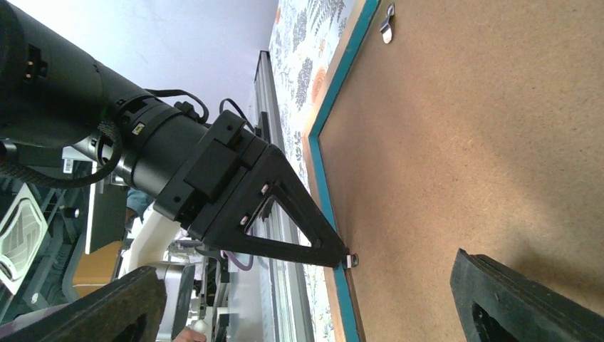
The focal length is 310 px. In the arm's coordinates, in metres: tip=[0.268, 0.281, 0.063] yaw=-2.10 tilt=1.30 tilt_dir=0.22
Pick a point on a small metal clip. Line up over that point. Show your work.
Small metal clip: pixel (387, 28)
Going straight down, the gripper lands at: (460, 281)
Offset right in the image ≈ -0.018 m
Offset up in the image ≈ 0.138 m
Image right, in the arm's axes = (cos(yaw), sin(yaw)) = (cos(-2.10), sin(-2.10)) = (-0.505, -0.863)
Image up, in the arm's axes = (-sin(yaw), cos(yaw)) = (0.863, -0.505)
Move = offset right · image right + offset up · image up = -0.018 · (-0.505, -0.863) + 0.138 · (0.863, -0.505) = (0.128, -0.054) m
New position = tip + move = (0.268, 0.281) + (0.128, -0.054) = (0.396, 0.227) m
Distance to move = √(0.128² + (-0.054)²) = 0.139 m
Already lined up (within 0.02 m)? 0.139 ≥ 0.02, so no
